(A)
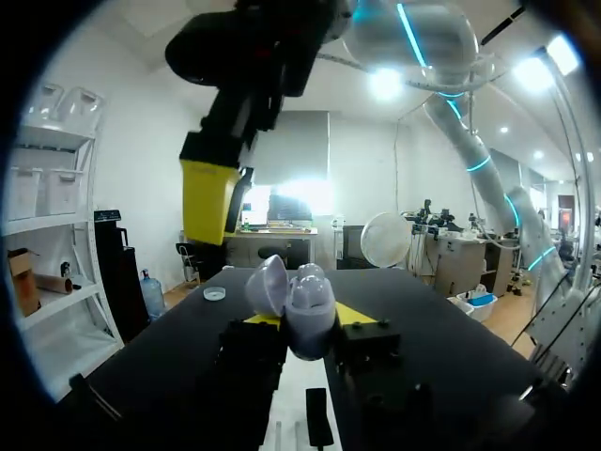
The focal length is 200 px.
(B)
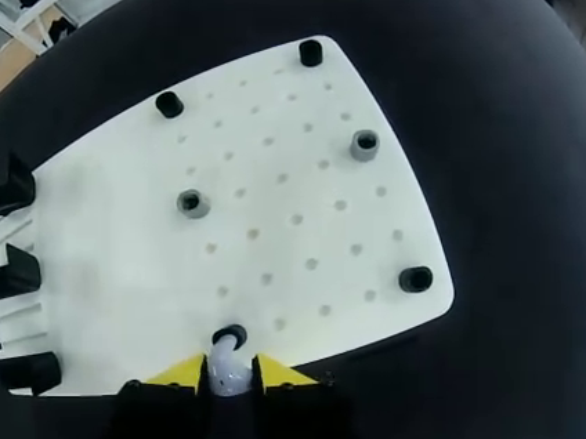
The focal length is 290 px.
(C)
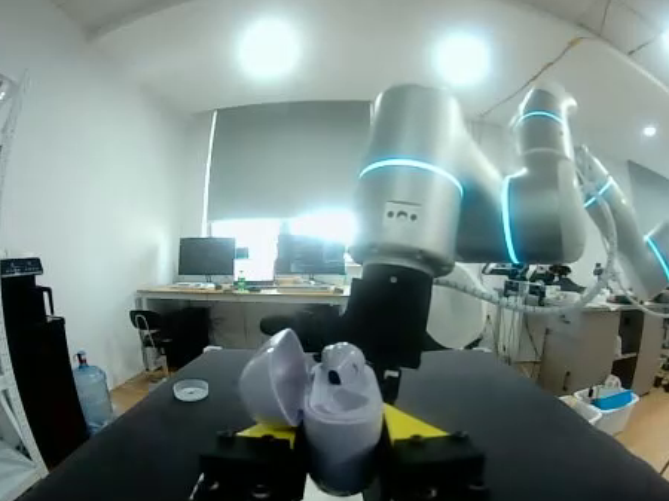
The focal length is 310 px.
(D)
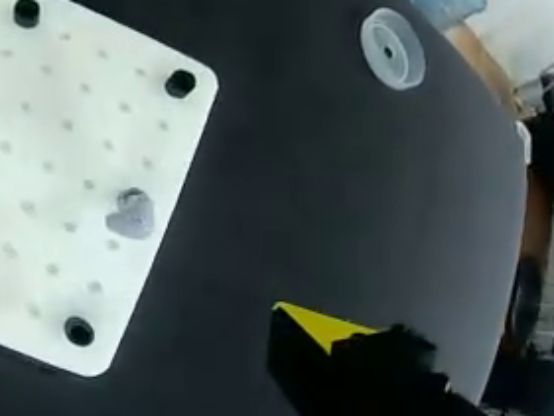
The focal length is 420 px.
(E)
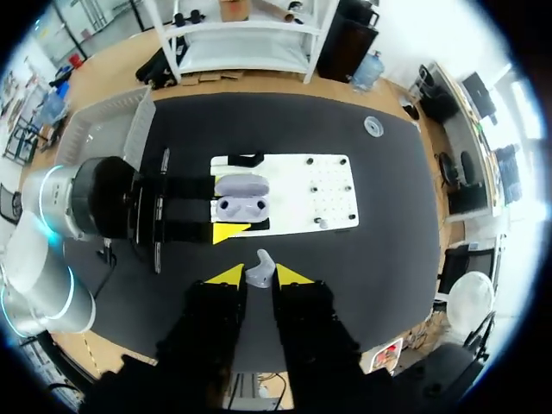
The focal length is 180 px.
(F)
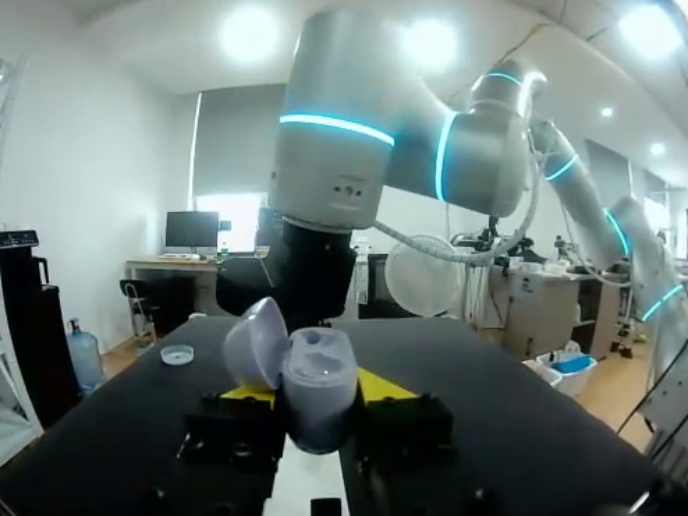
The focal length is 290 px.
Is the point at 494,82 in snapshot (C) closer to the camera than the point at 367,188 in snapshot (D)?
Nope

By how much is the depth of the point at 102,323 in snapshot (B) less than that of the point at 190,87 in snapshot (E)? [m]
1.11 m

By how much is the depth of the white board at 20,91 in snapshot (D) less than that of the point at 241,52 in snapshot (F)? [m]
1.84 m

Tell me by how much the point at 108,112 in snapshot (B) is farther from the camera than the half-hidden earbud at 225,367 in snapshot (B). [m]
0.07 m

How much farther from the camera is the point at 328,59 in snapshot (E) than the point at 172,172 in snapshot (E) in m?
0.82 m

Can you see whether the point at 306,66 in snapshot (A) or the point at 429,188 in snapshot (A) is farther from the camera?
The point at 429,188 in snapshot (A)

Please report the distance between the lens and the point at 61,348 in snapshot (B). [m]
0.12 m

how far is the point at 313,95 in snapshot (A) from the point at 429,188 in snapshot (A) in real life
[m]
2.25 m

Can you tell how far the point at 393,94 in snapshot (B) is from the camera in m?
0.14 m

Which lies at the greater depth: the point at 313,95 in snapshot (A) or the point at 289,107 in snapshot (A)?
The point at 289,107 in snapshot (A)

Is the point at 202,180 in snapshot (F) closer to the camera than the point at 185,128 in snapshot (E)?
Nope

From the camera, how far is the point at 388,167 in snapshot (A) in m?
2.78 m

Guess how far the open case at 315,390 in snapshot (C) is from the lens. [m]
0.09 m

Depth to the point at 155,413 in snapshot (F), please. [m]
0.27 m

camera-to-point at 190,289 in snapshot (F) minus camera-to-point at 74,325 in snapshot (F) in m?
1.38 m

